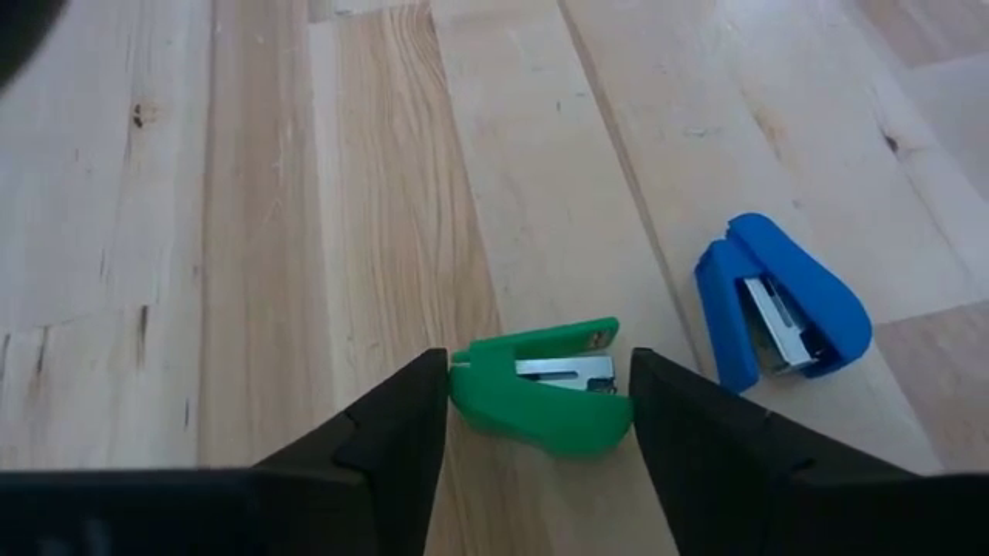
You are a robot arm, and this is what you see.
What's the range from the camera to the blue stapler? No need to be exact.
109 mm

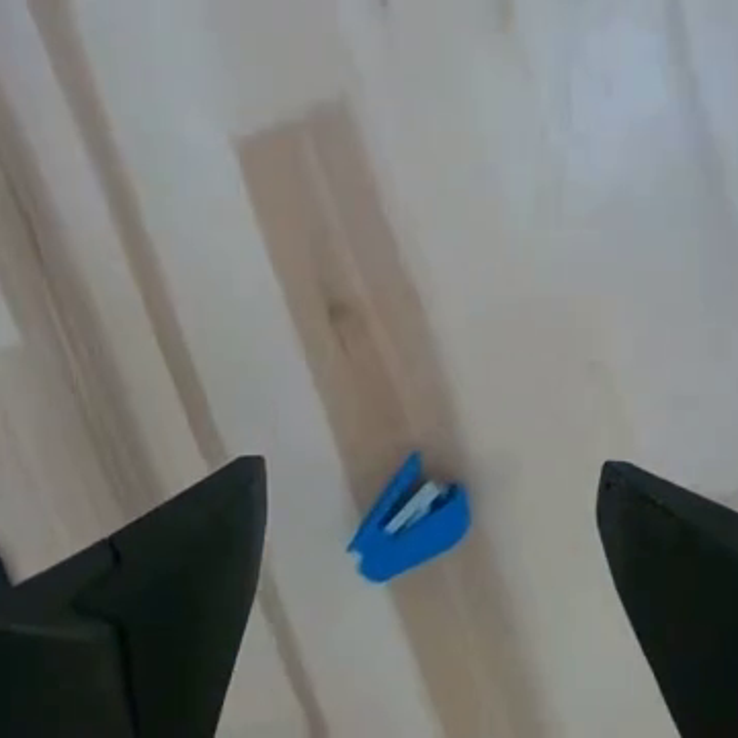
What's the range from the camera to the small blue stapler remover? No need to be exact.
204 mm

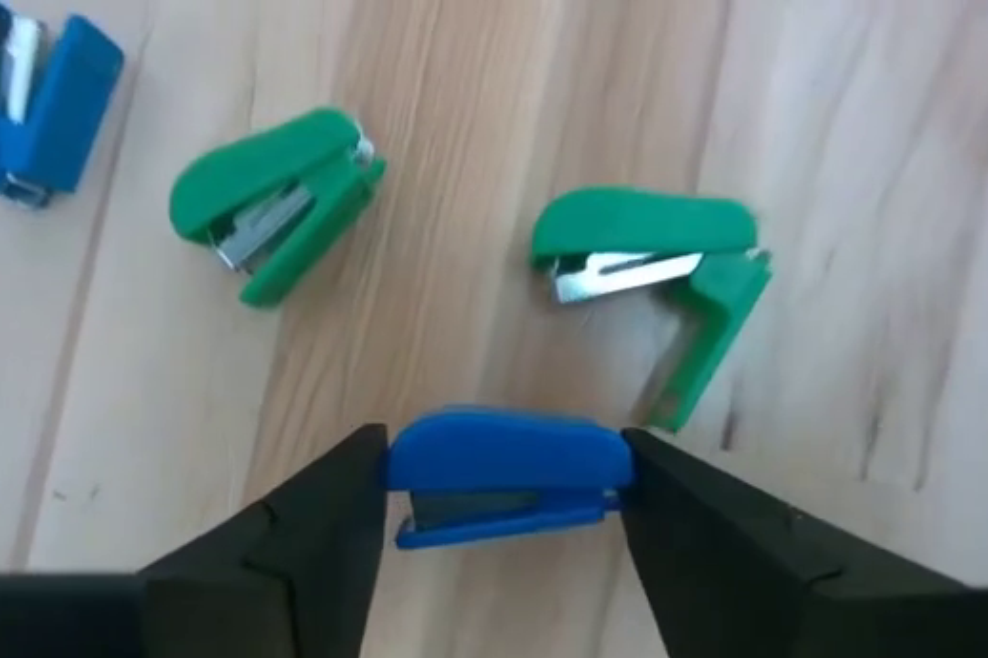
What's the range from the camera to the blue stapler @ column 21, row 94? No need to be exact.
121 mm

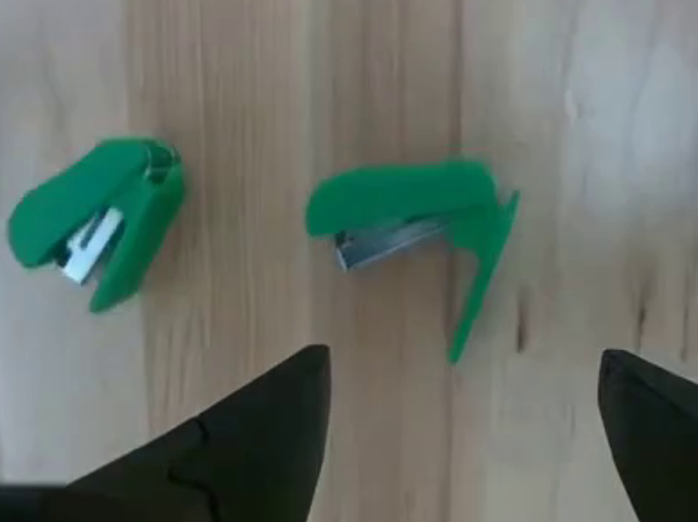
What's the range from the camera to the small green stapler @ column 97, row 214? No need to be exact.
125 mm

